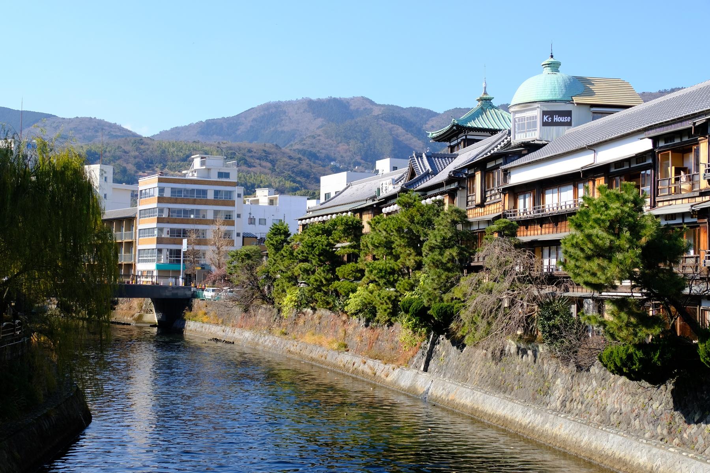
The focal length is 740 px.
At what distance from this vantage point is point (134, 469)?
2628 cm

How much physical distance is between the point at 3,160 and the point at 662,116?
27.3 metres

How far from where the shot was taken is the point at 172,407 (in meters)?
38.1

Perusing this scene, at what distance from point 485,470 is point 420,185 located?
110 ft

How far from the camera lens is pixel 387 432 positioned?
3272 cm

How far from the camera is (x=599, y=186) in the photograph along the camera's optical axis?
2714 cm

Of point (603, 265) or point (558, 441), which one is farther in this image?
point (558, 441)

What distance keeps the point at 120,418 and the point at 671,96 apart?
3128 cm

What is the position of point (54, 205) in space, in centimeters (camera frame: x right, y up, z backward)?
(-1091, 112, -2684)

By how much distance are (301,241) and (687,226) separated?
3924 cm

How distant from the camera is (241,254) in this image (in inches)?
3012

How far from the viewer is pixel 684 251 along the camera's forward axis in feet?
80.2

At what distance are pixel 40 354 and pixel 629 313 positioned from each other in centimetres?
2165

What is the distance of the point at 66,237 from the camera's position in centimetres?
2706

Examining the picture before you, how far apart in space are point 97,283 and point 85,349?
8.93 feet

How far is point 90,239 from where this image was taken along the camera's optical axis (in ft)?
94.0

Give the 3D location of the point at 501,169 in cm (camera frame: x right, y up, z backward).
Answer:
(881, 402, -4441)

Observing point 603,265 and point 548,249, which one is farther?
point 548,249

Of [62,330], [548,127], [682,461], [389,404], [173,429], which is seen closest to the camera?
[682,461]

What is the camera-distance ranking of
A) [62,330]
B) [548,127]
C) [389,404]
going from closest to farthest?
1. [62,330]
2. [389,404]
3. [548,127]

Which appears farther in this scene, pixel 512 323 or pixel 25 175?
pixel 512 323

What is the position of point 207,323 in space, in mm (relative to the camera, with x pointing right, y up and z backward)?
(-15855, -9293, -79312)

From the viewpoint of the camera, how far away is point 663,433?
25.3 m
